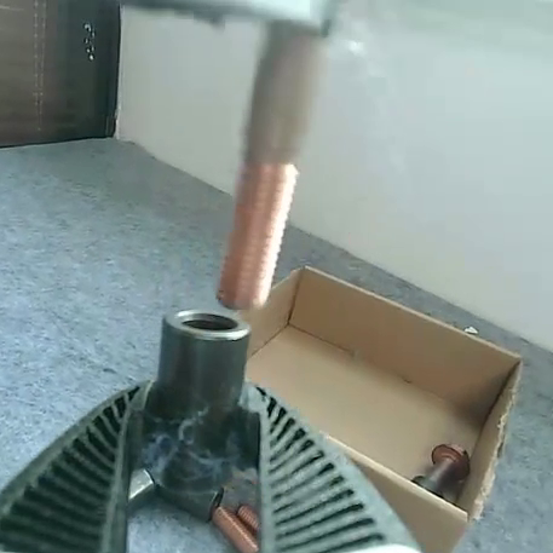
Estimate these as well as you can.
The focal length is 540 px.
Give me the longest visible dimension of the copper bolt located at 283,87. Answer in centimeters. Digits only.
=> 4.8
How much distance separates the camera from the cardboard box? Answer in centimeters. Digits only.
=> 37.1
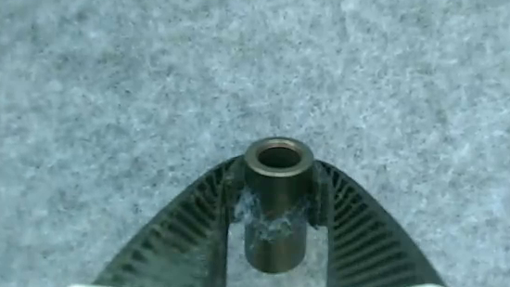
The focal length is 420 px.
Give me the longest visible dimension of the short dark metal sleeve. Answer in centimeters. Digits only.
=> 3.8
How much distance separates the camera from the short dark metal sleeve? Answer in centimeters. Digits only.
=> 11.2
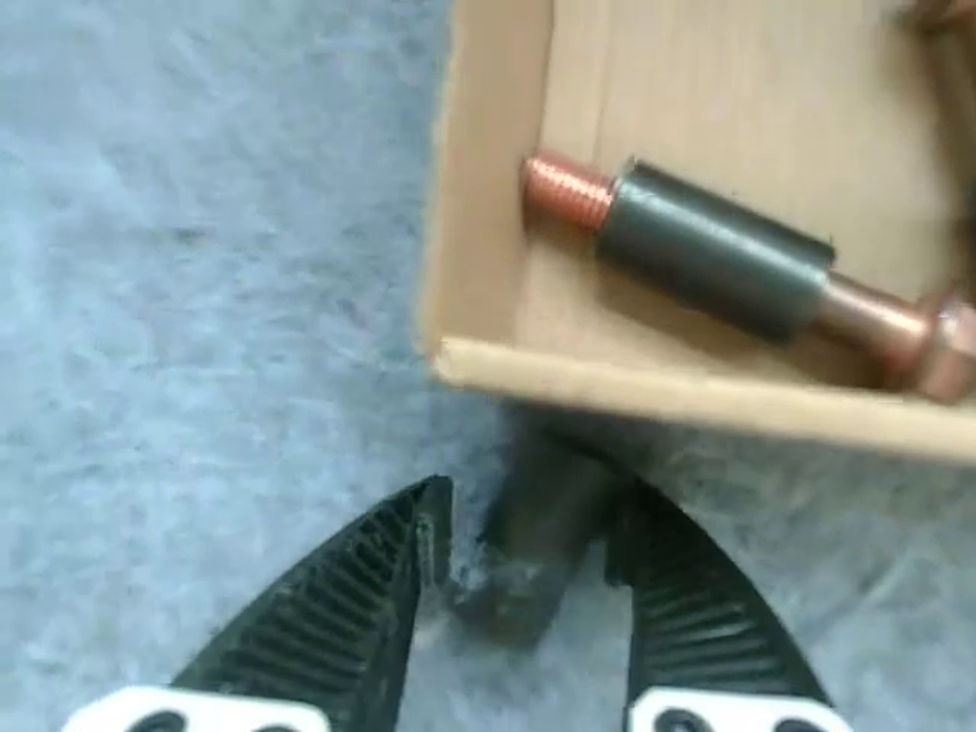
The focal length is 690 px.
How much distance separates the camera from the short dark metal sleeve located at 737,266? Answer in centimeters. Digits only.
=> 10.6
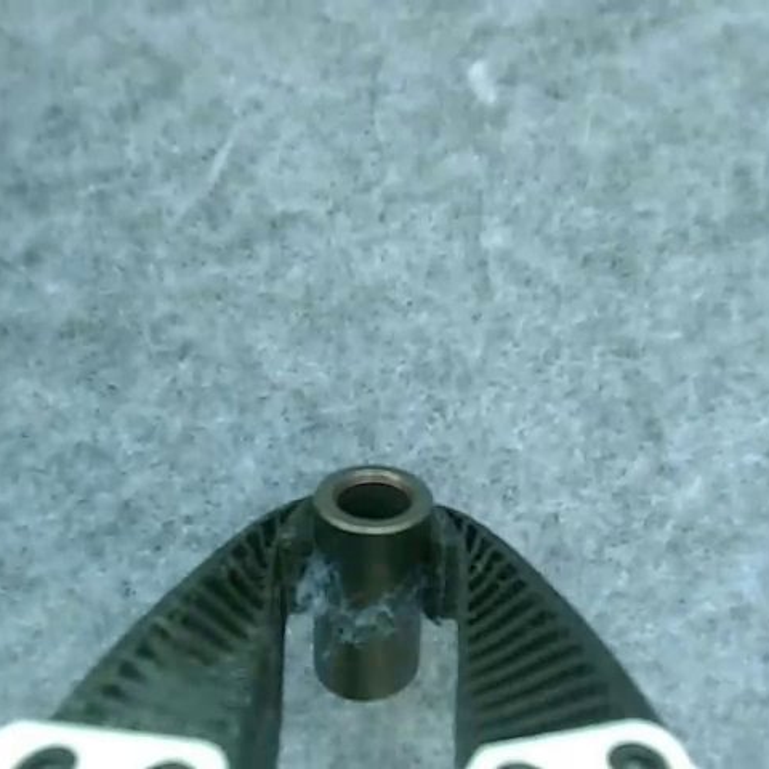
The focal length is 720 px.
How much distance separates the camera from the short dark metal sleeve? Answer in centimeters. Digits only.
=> 10.9
